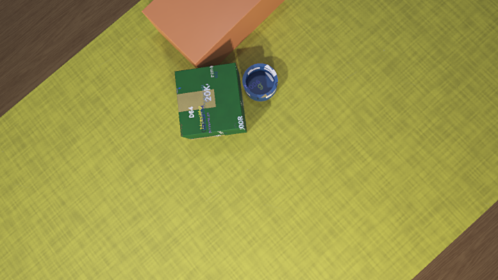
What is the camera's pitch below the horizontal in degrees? 85
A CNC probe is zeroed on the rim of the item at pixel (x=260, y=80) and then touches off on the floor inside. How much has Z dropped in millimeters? 24
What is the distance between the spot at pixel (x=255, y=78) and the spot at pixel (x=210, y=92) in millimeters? 90
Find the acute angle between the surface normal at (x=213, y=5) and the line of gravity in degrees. 0
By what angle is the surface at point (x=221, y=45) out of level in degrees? 90
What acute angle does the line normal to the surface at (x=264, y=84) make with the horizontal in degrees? 90
